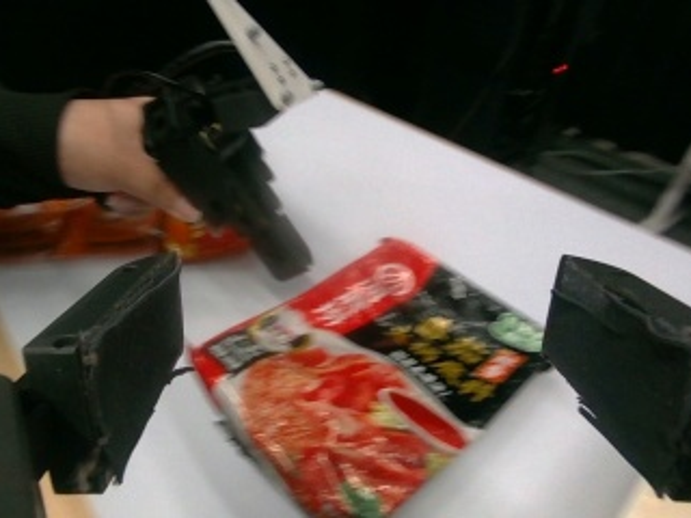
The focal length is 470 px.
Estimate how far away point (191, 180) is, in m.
0.26
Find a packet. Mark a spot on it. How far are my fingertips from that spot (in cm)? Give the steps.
Where the fingertips would meet: pixel (353, 285), depth ~ 11.2 cm
Packet: pixel (359, 383), depth ~ 26.7 cm
Ahead = object depth - fingertip depth = 26.7 - 11.2 = 15.5 cm
Right of the fingertips ~ 1.6 cm
Down from the fingertips ~ 6.5 cm
Total distance = sqrt(ahead**2 + right**2 + down**2) = sqrt(15.5**2 + 1.6**2 + 6.5**2) = 16.9 cm
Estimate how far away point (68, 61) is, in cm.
105.5
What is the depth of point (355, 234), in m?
0.43
